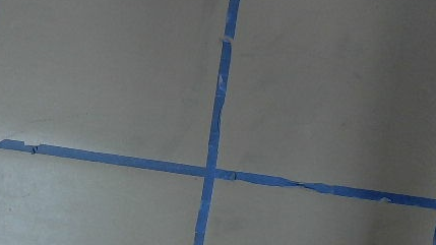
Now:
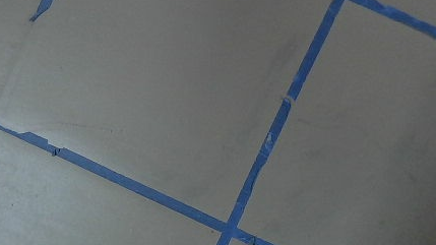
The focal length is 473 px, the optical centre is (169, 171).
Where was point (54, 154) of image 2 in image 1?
[33, 152]
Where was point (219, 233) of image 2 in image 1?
[201, 178]
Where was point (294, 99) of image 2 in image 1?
[232, 37]
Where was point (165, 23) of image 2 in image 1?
[96, 4]
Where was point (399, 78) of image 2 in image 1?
out of view
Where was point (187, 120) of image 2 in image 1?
[143, 85]
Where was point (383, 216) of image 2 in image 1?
[342, 118]
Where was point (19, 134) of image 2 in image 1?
out of view
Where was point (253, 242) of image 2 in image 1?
[234, 177]
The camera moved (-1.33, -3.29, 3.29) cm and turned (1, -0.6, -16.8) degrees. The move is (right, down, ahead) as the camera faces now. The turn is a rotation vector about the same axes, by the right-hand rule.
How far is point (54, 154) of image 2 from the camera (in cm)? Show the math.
Same point in image 1: (33, 152)
Lens distortion: small
With the camera's turn undone = (33, 152) rotated by (-1, 0.6, 16.8) degrees = (48, 123)
Disparity in y = 123 - 154 = -31 px
Pixels from centre = 123 - 171 = -48 px
Depth = (focal length × move down - pixels from centre × move ahead) / disparity = (473 × (-3.29) - (-48) × 3.29) / (-31) = (-1556.17 - (-157.92)) / (-31) = -1398.25 / (-31) = 45.1 cm
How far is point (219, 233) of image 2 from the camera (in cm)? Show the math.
Same point in image 1: (201, 178)
Lens distortion: small
With the camera's turn undone = (201, 178) rotated by (-1, 0.6, 16.8) degrees = (201, 196)
Disparity in y = 196 - 233 = -37 px
Pixels from centre = 196 - 171 = 25 px
Depth = (focal length × move down - pixels from centre × move ahead) / disparity = (473 × (-3.29) - 25 × 3.29) / (-37) = (-1556.17 - 82.25) / (-37) = -1638.42 / (-37) = 44.3 cm
